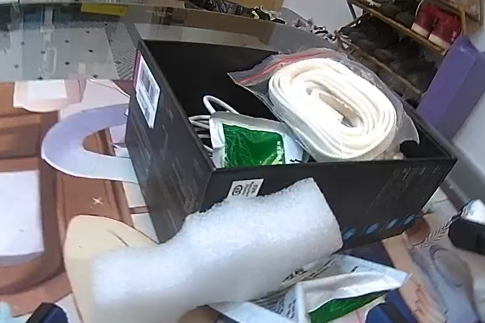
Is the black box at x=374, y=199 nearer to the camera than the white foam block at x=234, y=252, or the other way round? the white foam block
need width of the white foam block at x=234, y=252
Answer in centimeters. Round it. 3 cm
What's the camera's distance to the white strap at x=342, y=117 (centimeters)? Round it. 18 cm
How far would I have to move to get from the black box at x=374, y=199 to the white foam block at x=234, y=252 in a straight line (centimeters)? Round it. 10 cm
